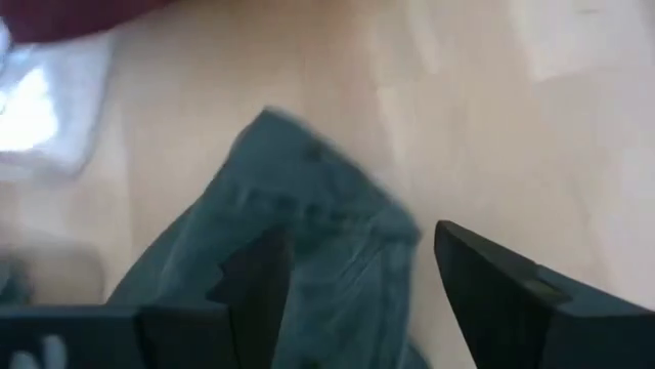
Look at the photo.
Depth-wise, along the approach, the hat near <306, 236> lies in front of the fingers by 7.8 cm.
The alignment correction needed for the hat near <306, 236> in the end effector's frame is 2.3 cm left and 4.1 cm down.
